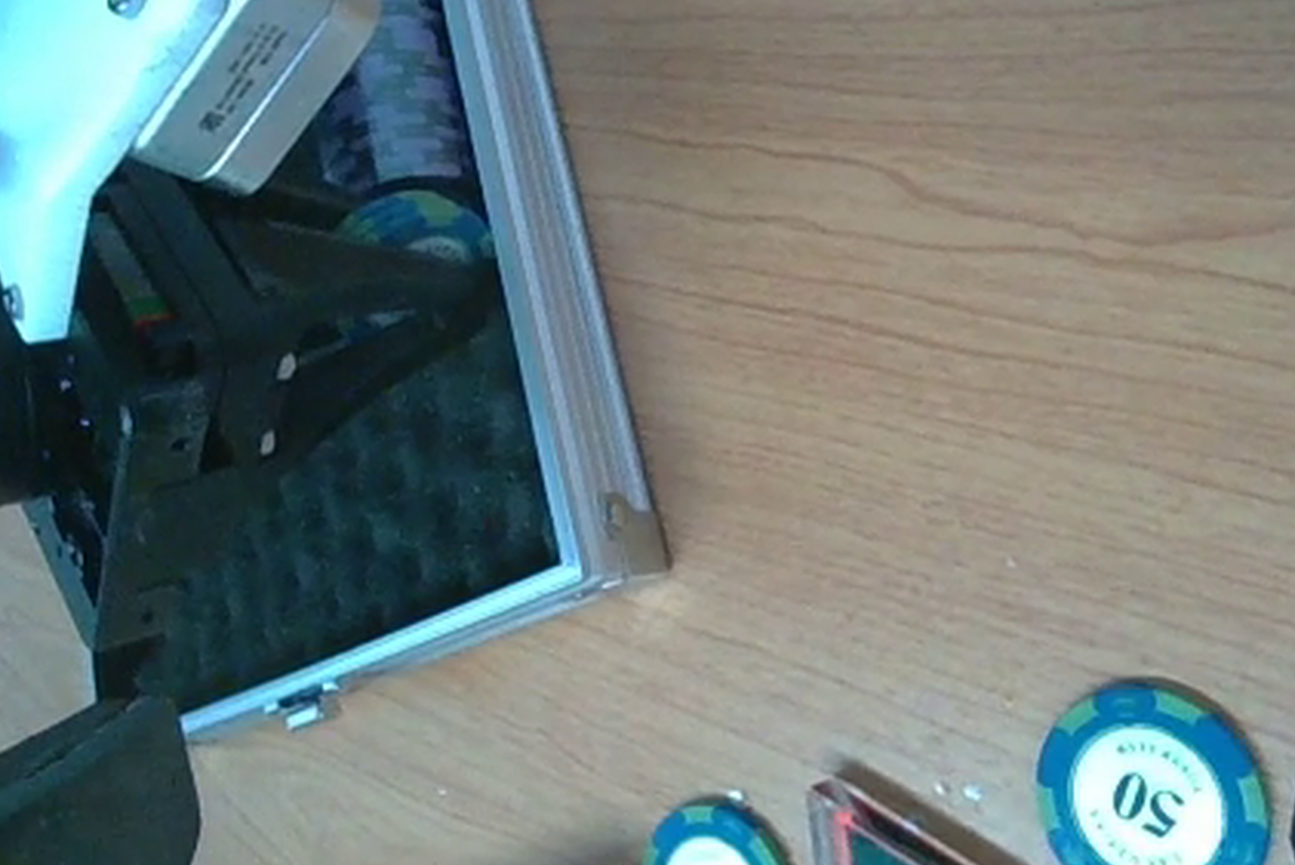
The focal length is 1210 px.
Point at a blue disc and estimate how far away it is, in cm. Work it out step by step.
Position in the image: (1148, 783)
Opposite edges: (1062, 858), (1246, 752)
Size in pixels = sqrt((1246 - 1062)^2 + (858 - 752)^2) = 212 px
True size: about 3.9 cm
Distance from the camera = focal length * true size / size in pixels = 1210 * 3.9 / 212 = 22.3 cm
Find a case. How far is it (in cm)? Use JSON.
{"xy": [478, 500], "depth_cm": 29.2}
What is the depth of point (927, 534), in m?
0.240
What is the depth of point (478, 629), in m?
0.279
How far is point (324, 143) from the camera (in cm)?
28.8
